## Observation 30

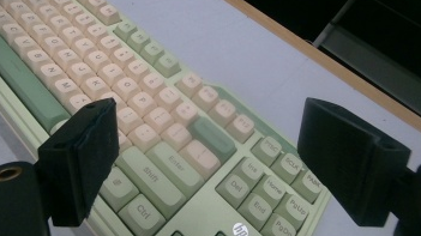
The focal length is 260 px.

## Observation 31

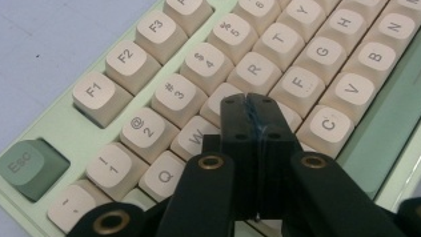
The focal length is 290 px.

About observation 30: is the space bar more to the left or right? left
